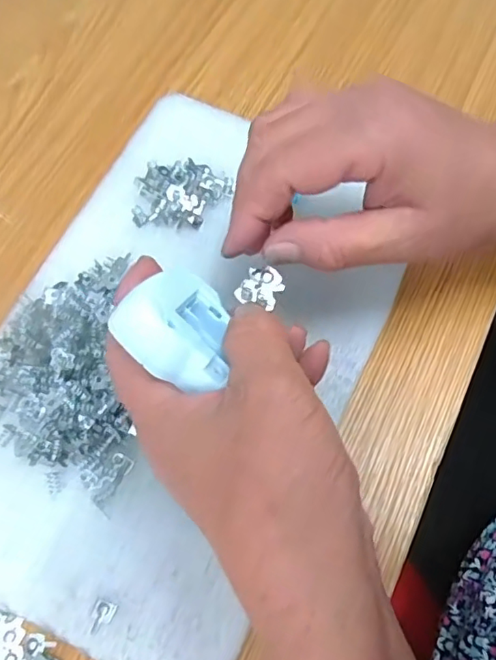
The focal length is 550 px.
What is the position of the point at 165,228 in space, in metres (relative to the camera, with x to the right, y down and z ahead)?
(-0.046, -0.057, 0.328)

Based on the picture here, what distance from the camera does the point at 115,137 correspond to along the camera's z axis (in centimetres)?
37.1

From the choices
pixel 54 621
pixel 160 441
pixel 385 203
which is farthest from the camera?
pixel 54 621

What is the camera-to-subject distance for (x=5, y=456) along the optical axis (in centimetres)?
27.4

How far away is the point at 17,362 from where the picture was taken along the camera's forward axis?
0.290 m

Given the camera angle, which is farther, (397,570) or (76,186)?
(76,186)

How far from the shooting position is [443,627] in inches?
12.51

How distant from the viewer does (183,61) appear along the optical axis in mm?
397

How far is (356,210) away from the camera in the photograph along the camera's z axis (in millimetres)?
223

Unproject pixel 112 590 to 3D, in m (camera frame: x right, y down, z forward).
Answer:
(-0.062, 0.121, 0.247)

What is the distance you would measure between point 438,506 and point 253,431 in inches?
14.41

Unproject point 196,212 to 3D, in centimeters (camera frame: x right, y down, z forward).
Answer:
(-2.9, -6.8, 33.4)

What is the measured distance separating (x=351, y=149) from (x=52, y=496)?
0.676ft

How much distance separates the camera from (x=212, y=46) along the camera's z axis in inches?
15.78

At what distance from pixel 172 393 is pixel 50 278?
143 mm

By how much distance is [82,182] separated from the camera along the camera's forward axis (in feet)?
1.181

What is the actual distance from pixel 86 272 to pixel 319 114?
6.11 inches

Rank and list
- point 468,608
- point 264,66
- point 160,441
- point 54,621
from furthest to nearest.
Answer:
point 264,66 > point 468,608 > point 54,621 > point 160,441

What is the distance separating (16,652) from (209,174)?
273 millimetres

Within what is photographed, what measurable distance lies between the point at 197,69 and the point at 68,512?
0.985 feet

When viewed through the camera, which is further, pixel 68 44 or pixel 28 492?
pixel 68 44

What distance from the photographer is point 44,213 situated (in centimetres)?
35.2

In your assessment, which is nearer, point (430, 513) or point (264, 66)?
point (264, 66)
